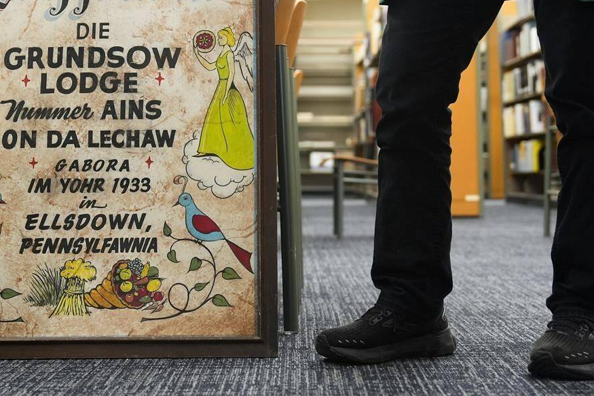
true length of the black sneaker at [385, 339] (feet) = 1
the framed certificate at [89, 120] depth (from camera) (feet) = 7
the black sneaker at [385, 339] distance to camera (feet) = 7
estimated 3D distance, the black jeans at [438, 63] to the black sneaker at [385, 339] (feet) = 2
